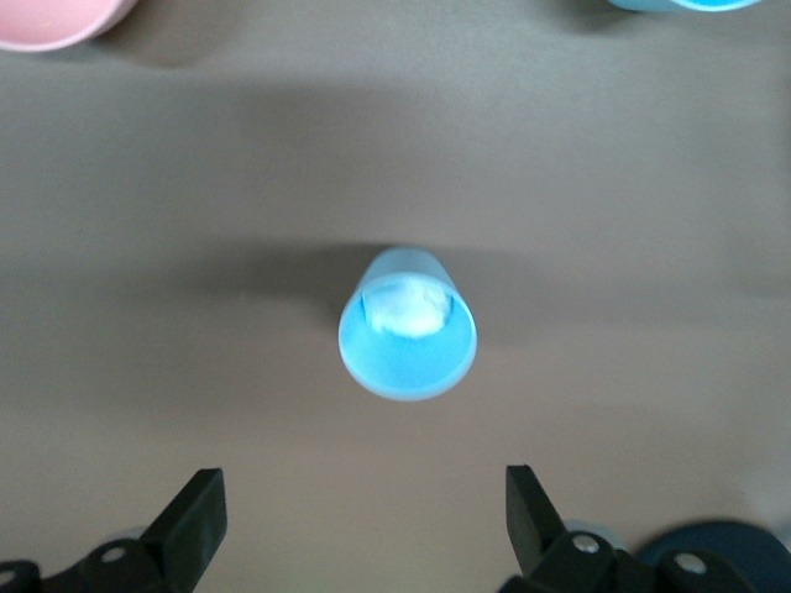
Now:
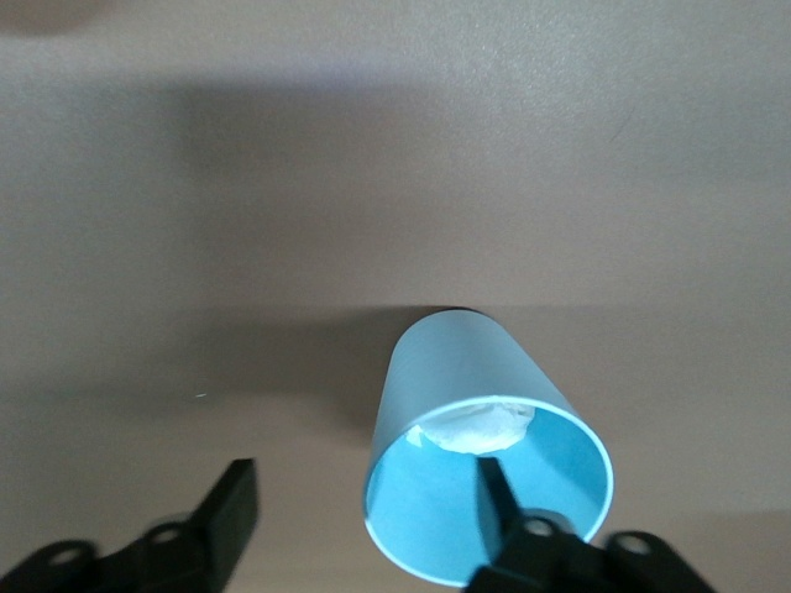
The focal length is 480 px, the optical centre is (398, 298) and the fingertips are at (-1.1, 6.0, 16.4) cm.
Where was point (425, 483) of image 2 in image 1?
[381, 350]
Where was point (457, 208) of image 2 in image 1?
[422, 174]
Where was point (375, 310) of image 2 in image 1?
[360, 244]
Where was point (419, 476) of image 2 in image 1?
[378, 346]
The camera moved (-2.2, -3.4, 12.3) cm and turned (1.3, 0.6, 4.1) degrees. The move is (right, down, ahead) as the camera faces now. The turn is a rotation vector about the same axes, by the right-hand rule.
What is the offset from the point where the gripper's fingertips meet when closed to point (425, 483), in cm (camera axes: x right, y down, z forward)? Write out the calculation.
Same point in image 1: (381, 350)
Lens distortion: small
Corrected for the turn = (381, 350) rotated by (-1.3, -0.6, -4.1) degrees = (380, 362)
Shift in y = 362 - 483 = -121 px
Pixels from centre = 362 - 298 = 64 px
Depth = (focal length · move down - pixels from centre · move ahead) / shift = (480 · (-3.4) - 64 · 12.3) / (-121) = (-1632 - 787.2) / (-121) = -2419.2 / (-121) = 20.0 cm
Right of the camera = (x - centre x) · depth / focal length = (425 - 398) · 20.0 / 480 = 1.1 cm
Down from the camera = (y - centre y) · depth / focal length = (483 - 298) · 20.0 / 480 = 7.7 cm
From the fingertips = (right, down, depth) - fingertips = (1.1, 7.7, 20.0) - (-1.1, 6.0, 16.4) = (2.2, 1.7, 3.6) cm
If I closed now, would that point be between the fingertips? no
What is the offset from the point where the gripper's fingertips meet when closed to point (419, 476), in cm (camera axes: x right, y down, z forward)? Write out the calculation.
Same point in image 1: (378, 346)
Lens distortion: small
Corrected for the turn = (378, 346) rotated by (-1.3, -0.6, -4.1) degrees = (377, 359)
Shift in y = 359 - 476 = -117 px
Pixels from centre = 359 - 298 = 61 px
Depth = (focal length · move down - pixels from centre · move ahead) / shift = (480 · (-3.4) - 61 · 12.3) / (-117) = (-1632 - 750.3) / (-117) = -2382.3 / (-117) = 20.4 cm
Right of the camera = (x - centre x) · depth / focal length = (419 - 398) · 20.4 / 480 = 0.9 cm
Down from the camera = (y - centre y) · depth / focal length = (476 - 298) · 20.4 / 480 = 7.6 cm
From the fingertips = (right, down, depth) - fingertips = (0.9, 7.6, 20.4) - (-1.1, 6.0, 16.4) = (2.0, 1.6, 4.0) cm
If I closed now, would that point be between the fingertips? no
